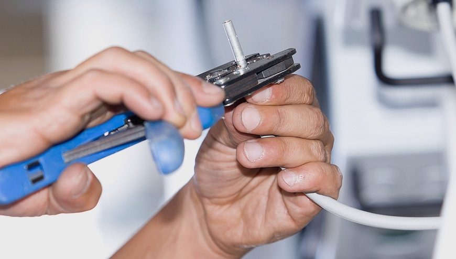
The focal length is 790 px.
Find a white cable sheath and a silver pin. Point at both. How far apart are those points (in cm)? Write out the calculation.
White cable sheath: pixel (375, 217), depth ≈ 53.4 cm
Silver pin: pixel (235, 45), depth ≈ 54.6 cm
Difference in the image plane ≈ 15.1 cm
Depth difference = 54.6 - 53.4 = 1.2 cm
Straight-line distance = √(difference in the image plane² + depth difference²) = √(15.1² + 1.2²) = 15.1 cm
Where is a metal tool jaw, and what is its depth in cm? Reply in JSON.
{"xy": [251, 75], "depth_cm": 53.0}
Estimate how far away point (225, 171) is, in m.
0.649
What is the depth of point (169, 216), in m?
0.712
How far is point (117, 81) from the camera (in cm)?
46.1
